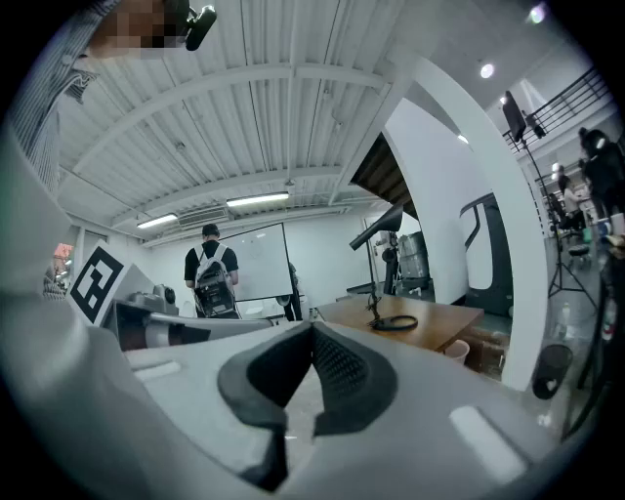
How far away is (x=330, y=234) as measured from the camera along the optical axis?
13.454 ft

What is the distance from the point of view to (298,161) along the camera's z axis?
2369 millimetres

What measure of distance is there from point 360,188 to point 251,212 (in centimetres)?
291.1

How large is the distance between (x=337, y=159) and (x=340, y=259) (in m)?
2.511

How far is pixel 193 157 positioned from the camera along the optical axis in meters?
1.605

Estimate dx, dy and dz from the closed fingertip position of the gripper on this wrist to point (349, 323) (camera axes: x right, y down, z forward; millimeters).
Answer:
(203, 376, 671)

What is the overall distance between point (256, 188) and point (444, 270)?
341.2 centimetres

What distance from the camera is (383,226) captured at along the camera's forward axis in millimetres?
646

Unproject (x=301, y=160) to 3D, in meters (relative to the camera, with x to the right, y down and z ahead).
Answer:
(-0.235, -1.542, 2.358)

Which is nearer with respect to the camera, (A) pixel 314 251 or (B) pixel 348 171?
(B) pixel 348 171

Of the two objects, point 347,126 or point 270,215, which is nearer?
point 347,126

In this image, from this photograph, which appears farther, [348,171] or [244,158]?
[348,171]

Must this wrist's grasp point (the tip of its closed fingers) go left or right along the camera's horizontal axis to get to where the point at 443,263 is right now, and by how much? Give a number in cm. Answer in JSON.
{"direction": "right", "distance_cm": 136.9}

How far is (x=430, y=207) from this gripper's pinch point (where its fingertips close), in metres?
1.843

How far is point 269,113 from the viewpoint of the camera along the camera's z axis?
138.6cm

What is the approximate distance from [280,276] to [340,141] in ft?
7.370

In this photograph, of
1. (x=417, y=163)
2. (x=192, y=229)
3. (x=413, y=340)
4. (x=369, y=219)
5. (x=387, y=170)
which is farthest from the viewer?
(x=369, y=219)

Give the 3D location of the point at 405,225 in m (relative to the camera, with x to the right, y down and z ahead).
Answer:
(2.617, -0.674, 3.826)

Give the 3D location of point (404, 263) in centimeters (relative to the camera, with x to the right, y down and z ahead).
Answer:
(185.3, 30.2, 275.6)

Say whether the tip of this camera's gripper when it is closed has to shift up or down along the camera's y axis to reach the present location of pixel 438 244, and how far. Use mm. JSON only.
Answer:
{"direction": "up", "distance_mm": 94}

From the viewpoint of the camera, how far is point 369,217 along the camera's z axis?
4443mm

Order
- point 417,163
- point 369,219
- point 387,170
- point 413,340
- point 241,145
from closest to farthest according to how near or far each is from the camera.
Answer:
point 413,340
point 417,163
point 241,145
point 387,170
point 369,219

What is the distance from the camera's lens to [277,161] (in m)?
2.265

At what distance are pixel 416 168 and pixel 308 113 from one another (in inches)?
59.10

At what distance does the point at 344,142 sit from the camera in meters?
2.074

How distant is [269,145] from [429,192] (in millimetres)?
2244

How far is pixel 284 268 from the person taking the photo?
1.773 m
